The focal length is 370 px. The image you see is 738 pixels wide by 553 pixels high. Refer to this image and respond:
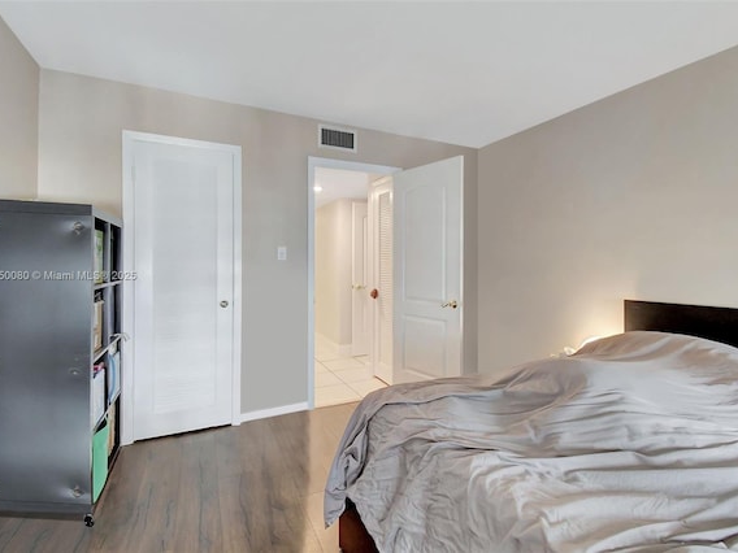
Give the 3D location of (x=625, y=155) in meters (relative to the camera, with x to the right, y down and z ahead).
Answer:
(1.71, -0.81, 2.42)

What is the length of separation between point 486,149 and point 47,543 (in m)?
3.97

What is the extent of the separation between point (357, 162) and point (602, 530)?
3.02 metres

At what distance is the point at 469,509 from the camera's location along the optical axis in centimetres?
93

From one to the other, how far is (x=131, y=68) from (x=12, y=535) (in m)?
2.52

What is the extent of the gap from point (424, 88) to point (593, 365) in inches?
82.7

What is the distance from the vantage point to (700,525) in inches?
29.6

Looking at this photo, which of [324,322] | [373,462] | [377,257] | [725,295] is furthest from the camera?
[324,322]

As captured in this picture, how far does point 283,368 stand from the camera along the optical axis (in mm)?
3037

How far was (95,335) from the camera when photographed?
1.95 meters

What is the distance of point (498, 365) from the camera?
11.2 ft

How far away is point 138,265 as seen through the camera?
261cm

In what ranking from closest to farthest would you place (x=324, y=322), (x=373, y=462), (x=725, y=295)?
1. (x=373, y=462)
2. (x=725, y=295)
3. (x=324, y=322)

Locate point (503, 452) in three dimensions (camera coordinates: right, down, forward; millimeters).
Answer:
(393, 512, 1074)

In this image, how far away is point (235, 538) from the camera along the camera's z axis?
1.65 metres

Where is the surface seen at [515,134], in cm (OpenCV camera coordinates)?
(131, -127, 328)

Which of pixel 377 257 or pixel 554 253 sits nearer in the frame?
pixel 554 253

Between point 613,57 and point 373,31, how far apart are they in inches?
55.1

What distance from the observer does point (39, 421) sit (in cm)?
177

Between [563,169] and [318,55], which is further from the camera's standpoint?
[563,169]

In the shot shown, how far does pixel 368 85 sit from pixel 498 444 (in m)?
2.33

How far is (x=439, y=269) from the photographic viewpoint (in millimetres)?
3046

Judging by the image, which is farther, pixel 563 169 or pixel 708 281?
pixel 563 169
